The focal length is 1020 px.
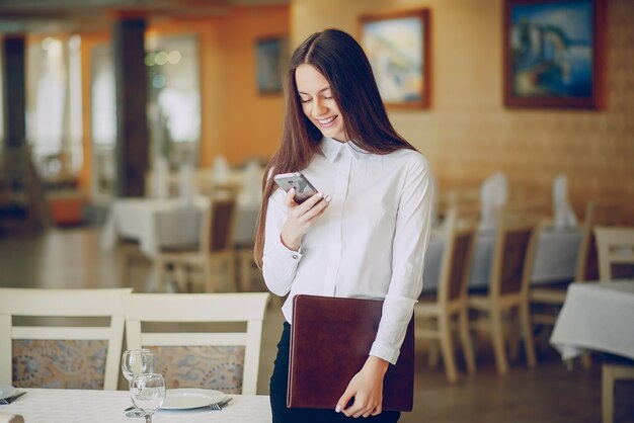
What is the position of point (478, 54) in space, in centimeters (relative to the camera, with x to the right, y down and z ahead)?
(146, -142, 919)

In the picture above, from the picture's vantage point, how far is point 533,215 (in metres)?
6.68

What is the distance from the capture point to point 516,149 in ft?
29.1

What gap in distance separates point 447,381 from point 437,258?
2.43 feet

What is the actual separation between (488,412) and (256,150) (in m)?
10.8

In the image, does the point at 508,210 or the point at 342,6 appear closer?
the point at 508,210

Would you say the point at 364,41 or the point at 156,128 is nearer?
the point at 364,41

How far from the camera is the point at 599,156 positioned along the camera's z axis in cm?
797

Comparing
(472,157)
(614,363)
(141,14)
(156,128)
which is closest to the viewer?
(614,363)

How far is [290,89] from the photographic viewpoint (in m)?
2.20

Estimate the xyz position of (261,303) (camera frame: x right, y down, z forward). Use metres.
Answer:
(-0.16, 0.26, 2.94)

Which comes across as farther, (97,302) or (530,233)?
(530,233)

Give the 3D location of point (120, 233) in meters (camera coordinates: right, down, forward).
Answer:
(-1.77, 0.20, 9.17)

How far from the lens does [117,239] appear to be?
363 inches

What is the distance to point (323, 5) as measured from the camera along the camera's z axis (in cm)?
1130

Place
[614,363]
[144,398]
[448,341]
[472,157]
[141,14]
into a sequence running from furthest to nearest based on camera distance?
[141,14], [472,157], [448,341], [614,363], [144,398]

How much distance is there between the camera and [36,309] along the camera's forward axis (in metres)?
3.10

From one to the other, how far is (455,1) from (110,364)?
711 cm

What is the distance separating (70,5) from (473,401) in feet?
29.8

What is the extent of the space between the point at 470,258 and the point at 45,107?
15.8 m

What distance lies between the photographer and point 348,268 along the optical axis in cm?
213

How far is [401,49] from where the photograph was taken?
33.4 feet

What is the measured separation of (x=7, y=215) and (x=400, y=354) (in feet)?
44.0
